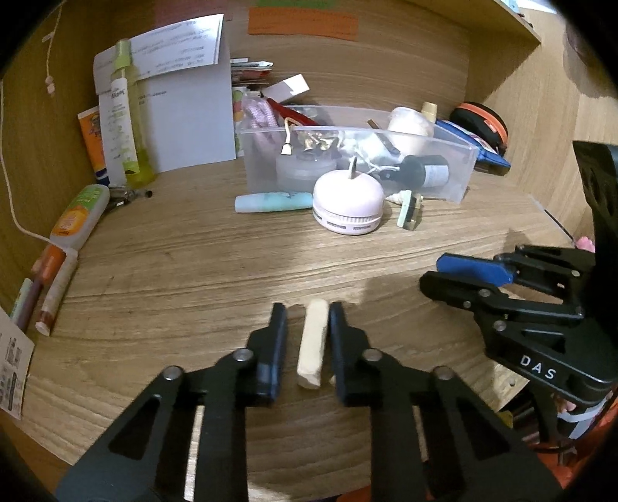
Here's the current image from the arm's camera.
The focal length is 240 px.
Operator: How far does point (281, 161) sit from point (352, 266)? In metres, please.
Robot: approx 0.112 metres
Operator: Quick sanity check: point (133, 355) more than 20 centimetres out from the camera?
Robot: No.
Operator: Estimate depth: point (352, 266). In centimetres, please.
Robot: Roughly 16.5 centimetres from the viewpoint.
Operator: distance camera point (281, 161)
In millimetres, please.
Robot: Maybe 201 millimetres.
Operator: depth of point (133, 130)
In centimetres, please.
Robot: Around 21.2 centimetres.
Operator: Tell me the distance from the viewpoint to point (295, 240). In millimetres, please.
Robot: About 184 millimetres.
